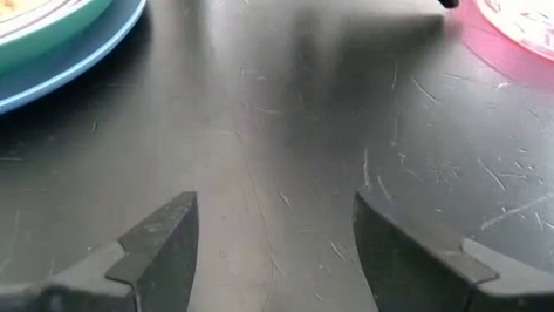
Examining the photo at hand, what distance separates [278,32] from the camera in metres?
0.264

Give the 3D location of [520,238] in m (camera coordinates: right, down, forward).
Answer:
(0.117, 0.040, 0.196)

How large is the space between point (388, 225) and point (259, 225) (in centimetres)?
9.1

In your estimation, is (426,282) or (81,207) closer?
(426,282)

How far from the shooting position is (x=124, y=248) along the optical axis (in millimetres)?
69

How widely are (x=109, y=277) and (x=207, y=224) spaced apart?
106 mm

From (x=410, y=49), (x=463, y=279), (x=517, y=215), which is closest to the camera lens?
(x=463, y=279)

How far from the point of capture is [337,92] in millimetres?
236

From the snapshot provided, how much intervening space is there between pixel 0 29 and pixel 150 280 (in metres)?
0.155

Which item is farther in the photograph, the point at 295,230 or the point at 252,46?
the point at 252,46

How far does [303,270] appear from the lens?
16.2 cm

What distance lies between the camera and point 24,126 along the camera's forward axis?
0.174 meters

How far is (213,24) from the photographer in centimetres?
25.5

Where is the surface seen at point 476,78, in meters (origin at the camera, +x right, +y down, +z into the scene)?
(0.136, -0.054, 0.275)

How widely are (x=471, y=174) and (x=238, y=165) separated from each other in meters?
0.128

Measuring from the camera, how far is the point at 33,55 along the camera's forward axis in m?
0.162

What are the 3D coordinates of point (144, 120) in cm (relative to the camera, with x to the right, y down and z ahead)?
(-6.9, -1.9, 19.2)

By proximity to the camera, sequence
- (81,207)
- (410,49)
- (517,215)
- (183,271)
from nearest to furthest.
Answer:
(183,271) → (81,207) → (517,215) → (410,49)

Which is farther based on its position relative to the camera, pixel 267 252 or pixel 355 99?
pixel 355 99

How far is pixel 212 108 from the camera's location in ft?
0.679

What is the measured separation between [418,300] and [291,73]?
18.1 cm

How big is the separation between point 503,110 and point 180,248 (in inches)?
9.71

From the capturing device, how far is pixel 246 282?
153 millimetres
